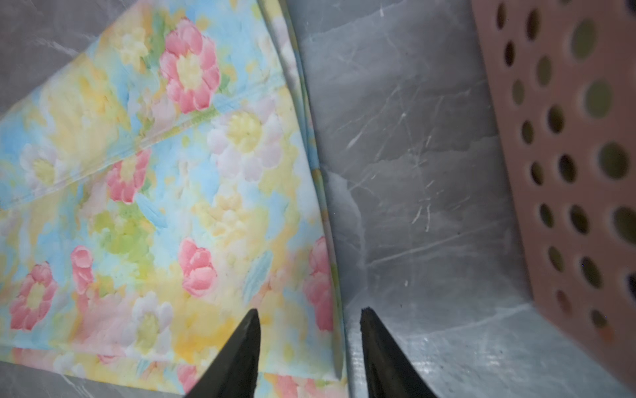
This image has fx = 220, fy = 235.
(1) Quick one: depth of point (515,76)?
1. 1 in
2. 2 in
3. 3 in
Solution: 3.
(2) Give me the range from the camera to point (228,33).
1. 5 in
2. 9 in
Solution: 1.
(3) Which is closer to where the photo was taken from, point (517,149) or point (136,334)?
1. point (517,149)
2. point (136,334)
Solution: 1.
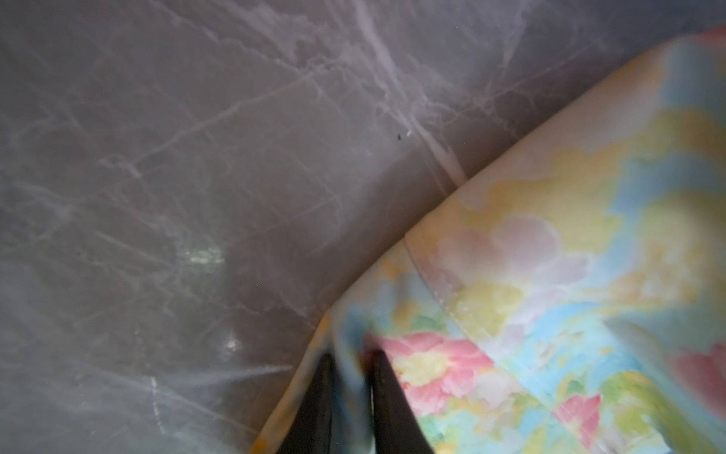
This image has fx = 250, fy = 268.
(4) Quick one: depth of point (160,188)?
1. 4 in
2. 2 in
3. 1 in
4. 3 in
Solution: 4.
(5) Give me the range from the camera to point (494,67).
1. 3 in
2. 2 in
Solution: 1.
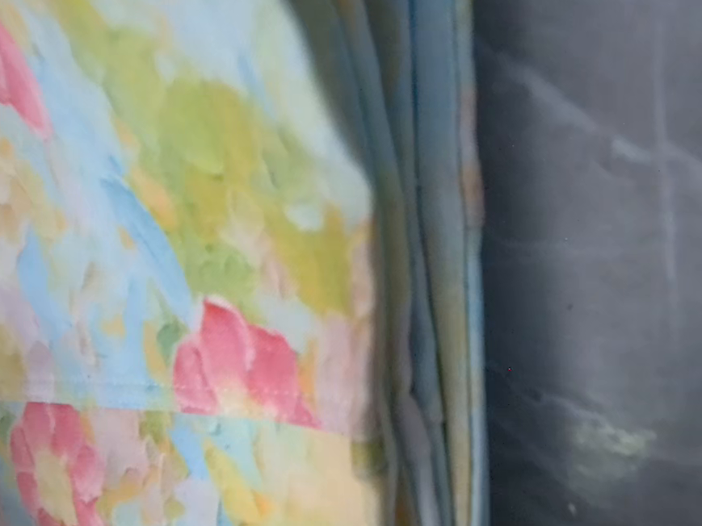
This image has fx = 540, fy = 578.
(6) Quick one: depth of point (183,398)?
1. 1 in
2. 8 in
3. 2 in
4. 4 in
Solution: 4.
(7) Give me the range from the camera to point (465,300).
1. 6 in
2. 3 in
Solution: 2.
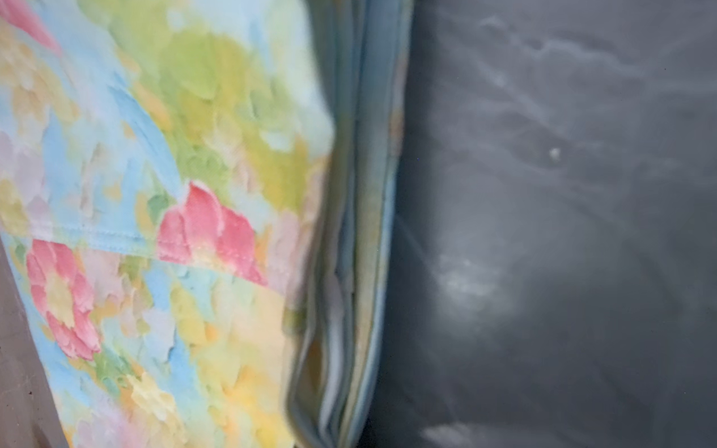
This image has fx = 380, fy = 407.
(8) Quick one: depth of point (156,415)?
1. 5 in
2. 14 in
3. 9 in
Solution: 1.
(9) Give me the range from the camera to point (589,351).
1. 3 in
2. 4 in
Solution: 1.
